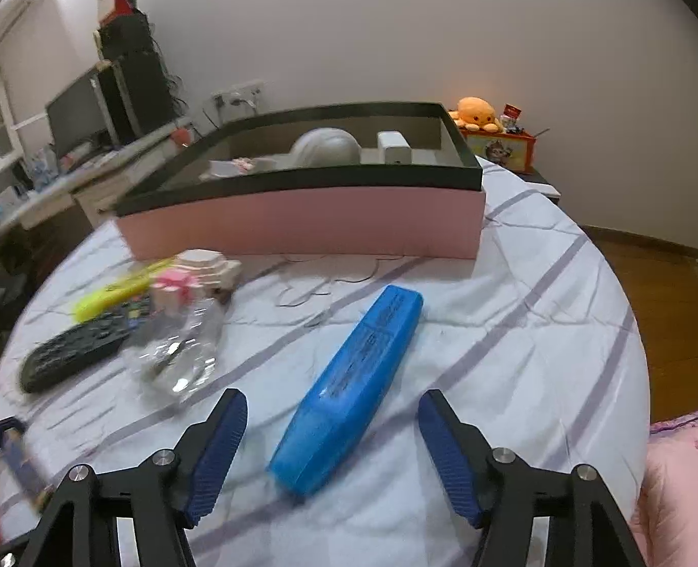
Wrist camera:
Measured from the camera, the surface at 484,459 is 7.0 cm away.
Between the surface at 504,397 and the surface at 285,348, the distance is 10.3 cm.
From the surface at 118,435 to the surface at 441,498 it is 14.9 cm.
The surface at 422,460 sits 9.8 cm from the camera.
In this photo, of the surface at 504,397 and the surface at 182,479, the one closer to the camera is the surface at 182,479.
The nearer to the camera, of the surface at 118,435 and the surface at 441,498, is the surface at 441,498.
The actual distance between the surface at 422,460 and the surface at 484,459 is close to 3.4 cm.
